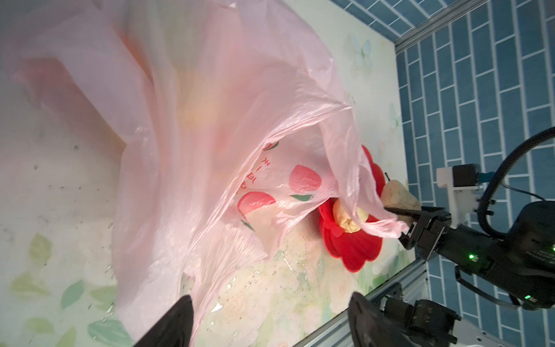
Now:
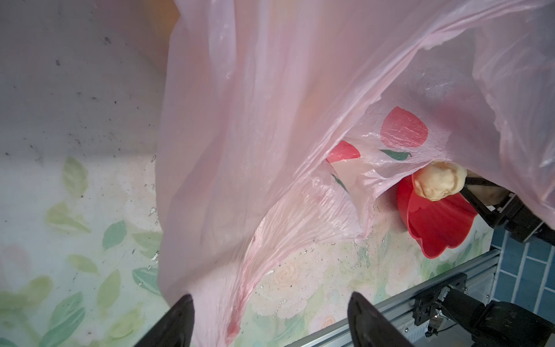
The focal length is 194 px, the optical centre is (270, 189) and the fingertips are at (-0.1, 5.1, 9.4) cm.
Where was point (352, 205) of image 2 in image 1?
[257, 238]
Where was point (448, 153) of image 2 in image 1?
[337, 191]
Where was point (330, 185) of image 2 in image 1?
[238, 227]
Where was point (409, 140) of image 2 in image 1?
[309, 186]
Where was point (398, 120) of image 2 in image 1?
[300, 173]
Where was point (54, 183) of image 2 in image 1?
[21, 256]
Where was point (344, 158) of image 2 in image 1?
[264, 204]
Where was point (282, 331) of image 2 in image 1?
out of view
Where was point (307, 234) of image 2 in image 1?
[231, 265]
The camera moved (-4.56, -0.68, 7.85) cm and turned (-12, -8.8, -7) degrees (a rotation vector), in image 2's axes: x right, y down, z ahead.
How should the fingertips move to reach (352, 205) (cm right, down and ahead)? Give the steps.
Match in image 1: (257, 238)
Lens distortion: small
Without the rotation = (257, 238) rotated by (12, 8.8, 7) degrees = (284, 196)
Disparity in x = 284 - 352 = -68 px
Pixels from centre = 284 - 270 = 14 px
Depth = (focal length * move right - pixels from centre * move ahead) / disparity = (194 * (-4.56) - 14 * 7.85) / (-68) = (-884.64 - 109.9) / (-68) = -994.54 / (-68) = 14.6 cm
Right of the camera = (x - centre x) * depth / focal length = (352 - 270) * 14.6 / 194 = 6.2 cm
Down from the camera = (y - centre y) * depth / focal length = (205 - 189) * 14.6 / 194 = 1.2 cm
From the fingertips = (right, down, depth) - fingertips = (6.2, 1.2, 14.6) - (-0.1, 5.1, 9.4) = (6.3, -3.9, 5.2) cm
Between the fingers? no
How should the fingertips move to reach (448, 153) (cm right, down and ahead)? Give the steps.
Match in image 1: (337, 191)
Lens distortion: small
Without the rotation = (337, 191) rotated by (12, 8.8, 7) degrees = (376, 159)
Disparity in x = 376 - 448 = -72 px
Pixels from centre = 376 - 270 = 106 px
Depth = (focal length * move right - pixels from centre * move ahead) / disparity = (194 * (-4.56) - 106 * 7.85) / (-72) = (-884.64 - 832.1) / (-72) = -1716.74 / (-72) = 23.8 cm
Right of the camera: about 21.9 cm
Down from the camera: about -4.2 cm
From the fingertips = (right, down, depth) - fingertips = (21.9, -4.2, 23.8) - (-0.1, 5.1, 9.4) = (22.0, -9.3, 14.4) cm
Between the fingers? no
